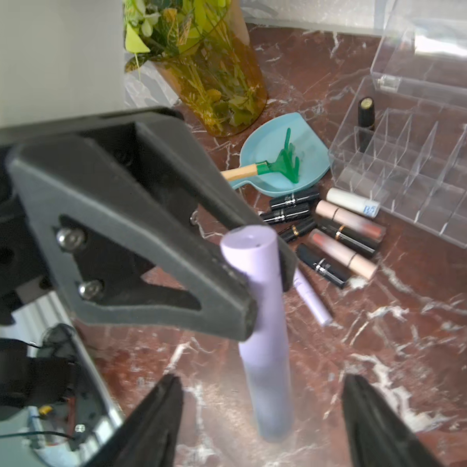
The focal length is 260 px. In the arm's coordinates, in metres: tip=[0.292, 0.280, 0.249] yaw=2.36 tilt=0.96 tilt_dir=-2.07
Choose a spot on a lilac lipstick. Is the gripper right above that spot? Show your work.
Lilac lipstick: at (269, 404)
Spot straight below the gripper: (262, 385)
Offset right in the image ~ 0.002 m
Offset up in the image ~ -0.006 m
Image right, in the arm's axes = (cos(yaw), sin(yaw)) = (cos(2.36), sin(2.36)) = (-0.710, 0.704)
Image up, in the arm's axes = (-sin(yaw), cos(yaw)) = (-0.704, -0.710)
Move = offset right * image right + offset up * image up = 0.002 * (-0.710, 0.704) + (-0.006) * (-0.704, -0.710) = (0.003, 0.006) m
Target = tip + move = (0.292, 0.280) + (0.003, 0.006) = (0.295, 0.286) m
Distance to move = sqrt(0.003**2 + 0.006**2) = 0.007 m
Lined up (within 0.02 m)? 0.007 < 0.02, so yes
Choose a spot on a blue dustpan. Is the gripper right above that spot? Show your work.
Blue dustpan: at (260, 149)
Spot straight below the gripper: (262, 385)
Offset right in the image ~ -0.098 m
Offset up in the image ~ 0.330 m
Image right, in the arm's axes = (cos(yaw), sin(yaw)) = (cos(2.36), sin(2.36)) = (-0.710, 0.704)
Image up, in the arm's axes = (-sin(yaw), cos(yaw)) = (-0.704, -0.710)
Move = offset right * image right + offset up * image up = -0.098 * (-0.710, 0.704) + 0.330 * (-0.704, -0.710) = (-0.163, -0.303) m
Target = tip + move = (0.292, 0.280) + (-0.163, -0.303) = (0.129, -0.023) m
Distance to move = sqrt((-0.163)**2 + (-0.303)**2) = 0.344 m
Lined up (within 0.02 m)? 0.344 >= 0.02, so no
